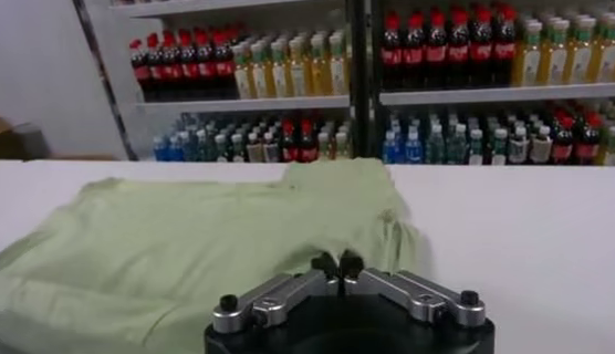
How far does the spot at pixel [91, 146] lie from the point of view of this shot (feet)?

8.2 feet

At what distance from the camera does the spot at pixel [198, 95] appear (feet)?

4.8 feet

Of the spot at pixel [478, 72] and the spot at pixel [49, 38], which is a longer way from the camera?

The spot at pixel [49, 38]

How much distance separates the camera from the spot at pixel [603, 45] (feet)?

3.5 feet

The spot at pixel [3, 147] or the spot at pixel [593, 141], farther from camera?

The spot at pixel [3, 147]

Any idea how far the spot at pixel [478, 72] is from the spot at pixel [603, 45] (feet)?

1.2 feet

